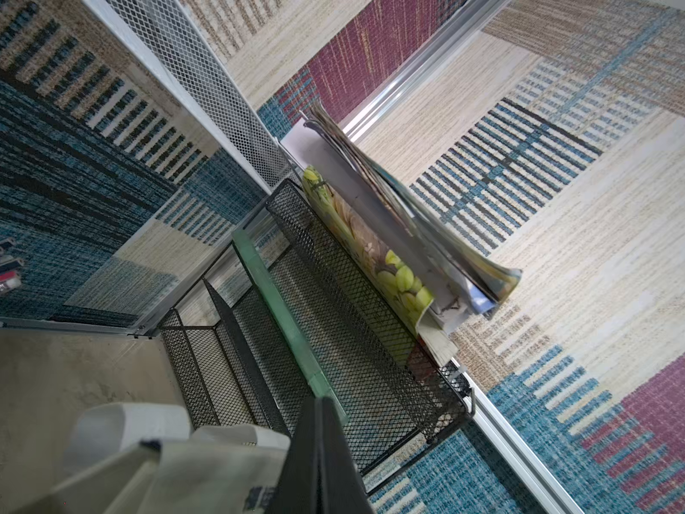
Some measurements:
Estimate the camera's range to the spot at pixel <448, 279>. In millimetres, please. Digits only.
207
How far away from the viewer does the spot at pixel <83, 400> sit, in millimetres? Digits only.
344
Say the depth of the spot at pixel <27, 220>. In millimetres, please. Digits only.
311
